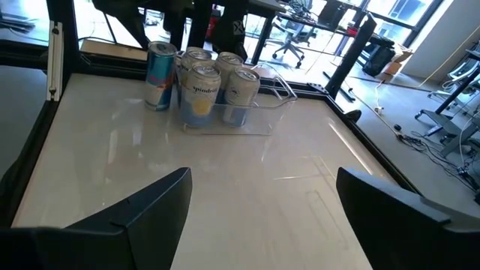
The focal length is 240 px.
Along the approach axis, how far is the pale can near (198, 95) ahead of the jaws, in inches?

I'd say 13.9 inches.

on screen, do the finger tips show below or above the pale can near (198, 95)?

In the photo, the finger tips are below the pale can near (198, 95).

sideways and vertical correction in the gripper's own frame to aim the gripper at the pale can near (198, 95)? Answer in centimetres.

It's 9.6 centimetres left and 3.4 centimetres down.

